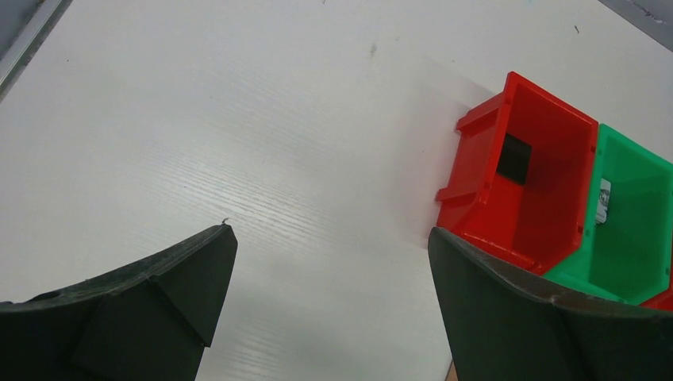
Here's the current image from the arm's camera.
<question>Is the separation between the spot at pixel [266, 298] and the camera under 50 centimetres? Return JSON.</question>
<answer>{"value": true}</answer>
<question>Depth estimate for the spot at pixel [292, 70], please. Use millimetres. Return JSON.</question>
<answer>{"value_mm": 348}</answer>
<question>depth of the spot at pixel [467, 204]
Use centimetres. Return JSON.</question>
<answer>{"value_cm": 32.0}</answer>
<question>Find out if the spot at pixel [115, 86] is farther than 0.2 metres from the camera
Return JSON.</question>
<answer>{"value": true}</answer>
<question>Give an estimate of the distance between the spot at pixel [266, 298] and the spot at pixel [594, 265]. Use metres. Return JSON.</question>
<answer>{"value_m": 0.397}</answer>
